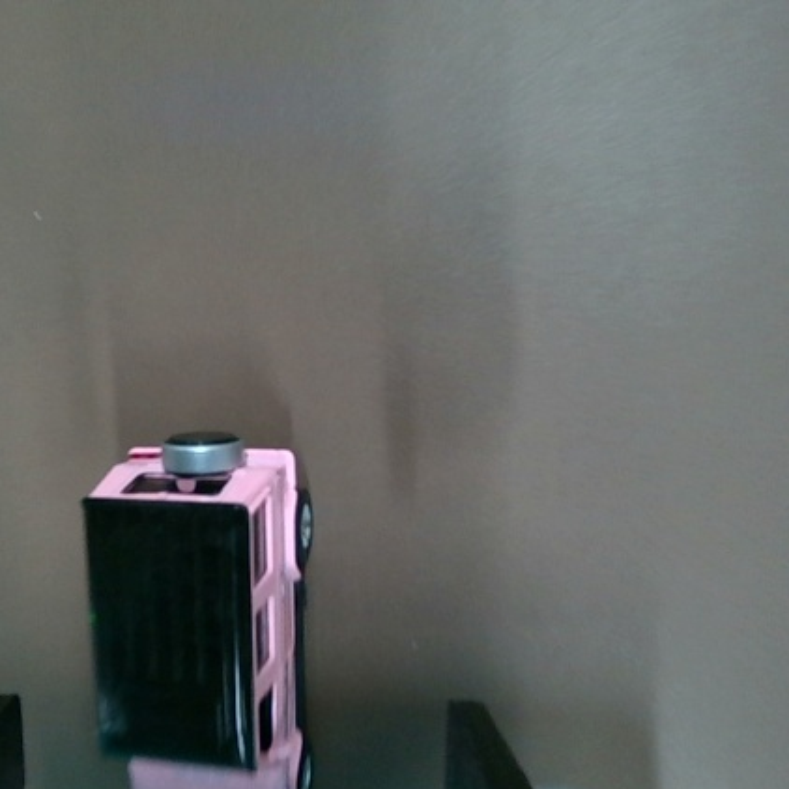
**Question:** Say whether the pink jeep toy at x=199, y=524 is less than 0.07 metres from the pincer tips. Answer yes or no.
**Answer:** yes

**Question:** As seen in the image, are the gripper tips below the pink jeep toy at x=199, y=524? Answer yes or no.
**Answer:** yes

